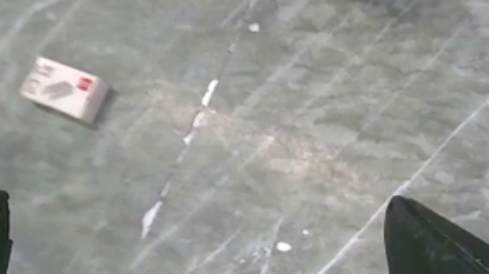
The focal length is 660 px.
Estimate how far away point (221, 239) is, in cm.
39.6
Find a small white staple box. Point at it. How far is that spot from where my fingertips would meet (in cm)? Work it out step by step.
Where the fingertips would meet: pixel (193, 210), depth ≈ 14.9 cm
Small white staple box: pixel (55, 86), depth ≈ 44.7 cm
Ahead = object depth − fingertip depth = 44.7 − 14.9 = 29.8 cm
Right of the fingertips ≈ -10.5 cm
Down from the fingertips ≈ -4.7 cm
Distance = √(ahead² + right² + down²) = √(29.8² + (-10.5)² + (-4.7)²) = 31.9 cm
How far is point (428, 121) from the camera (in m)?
0.377
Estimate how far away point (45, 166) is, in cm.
45.0
